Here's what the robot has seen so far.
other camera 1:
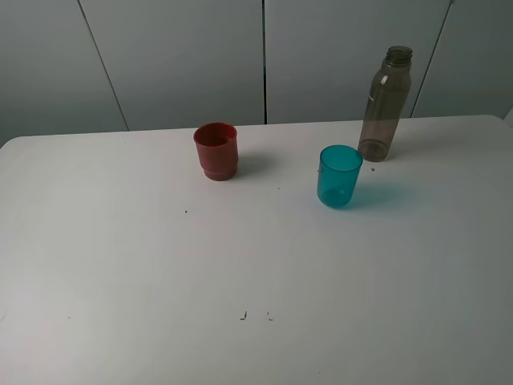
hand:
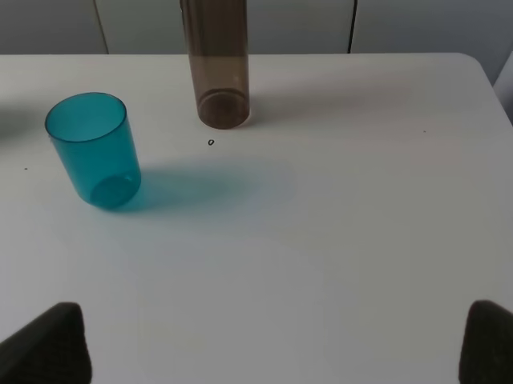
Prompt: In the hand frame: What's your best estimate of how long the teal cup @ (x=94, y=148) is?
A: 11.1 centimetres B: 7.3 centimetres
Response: A

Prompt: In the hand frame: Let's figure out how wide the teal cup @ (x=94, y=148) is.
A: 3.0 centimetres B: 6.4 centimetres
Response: B

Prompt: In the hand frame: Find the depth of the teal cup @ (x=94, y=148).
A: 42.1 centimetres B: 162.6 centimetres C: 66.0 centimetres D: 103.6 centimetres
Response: A

